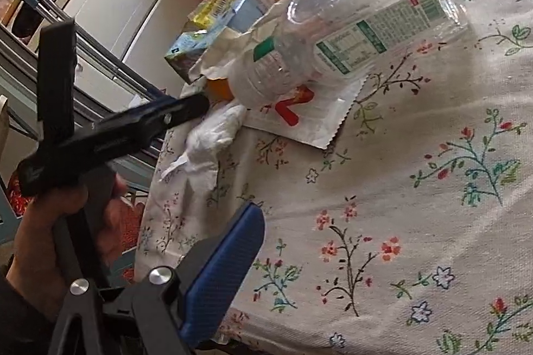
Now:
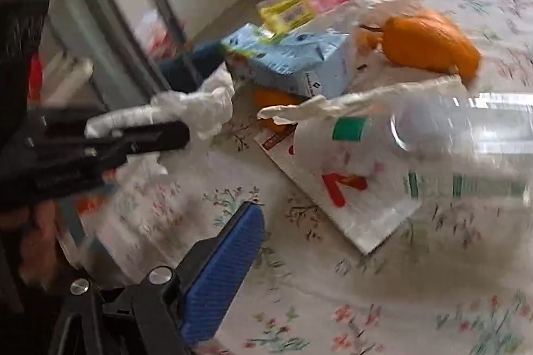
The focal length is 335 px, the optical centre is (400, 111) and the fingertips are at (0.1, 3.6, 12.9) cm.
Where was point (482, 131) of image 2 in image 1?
out of view
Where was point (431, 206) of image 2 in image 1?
[373, 77]
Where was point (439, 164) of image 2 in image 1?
[341, 22]
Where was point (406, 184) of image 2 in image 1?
[325, 59]
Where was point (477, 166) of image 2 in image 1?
[375, 4]
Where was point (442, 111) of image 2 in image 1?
out of view
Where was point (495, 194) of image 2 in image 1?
[417, 26]
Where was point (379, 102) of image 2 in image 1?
[279, 9]
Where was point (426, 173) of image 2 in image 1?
[335, 39]
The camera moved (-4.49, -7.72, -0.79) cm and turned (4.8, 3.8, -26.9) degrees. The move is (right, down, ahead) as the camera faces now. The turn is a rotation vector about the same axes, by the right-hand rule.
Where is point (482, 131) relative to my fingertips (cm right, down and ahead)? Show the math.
Same point in image 1: out of view, so can't triangulate
Estimated depth: about 19.1 cm
Right of the camera = (x - centre x) * depth / focal length = (482 - 400) * 19.1 / 335 = 4.7 cm
Down from the camera = (y - centre y) * depth / focal length = (131 - 111) * 19.1 / 335 = 1.1 cm
From the fingertips = (right, down, depth) - fingertips = (4.7, 1.1, 19.1) - (0.1, 3.6, 12.9) = (4.6, -2.5, 6.2) cm
If I closed now, would that point be between the fingertips? no
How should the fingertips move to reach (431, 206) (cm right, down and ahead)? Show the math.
Same point in image 1: (373, 77)
Lens distortion: small
With the camera's turn undone = (373, 77) rotated by (-4.8, -3.8, 26.9) degrees = (363, 90)
Disparity in y = 90 - 206 = -116 px
Pixels from centre = 90 - 111 = -21 px
Depth = (focal length * move down - pixels from centre * move ahead) / disparity = (335 * (-7.72) - (-21) * (-0.79)) / (-116) = (-2586.2 - 16.59) / (-116) = -2602.79 / (-116) = 22.4 cm
Right of the camera: about 2.2 cm
Down from the camera: about 6.6 cm
From the fingertips = (right, down, depth) - fingertips = (2.2, 6.6, 22.4) - (0.1, 3.6, 12.9) = (2.1, 3.0, 9.5) cm
If I closed now, would that point be between the fingertips? no
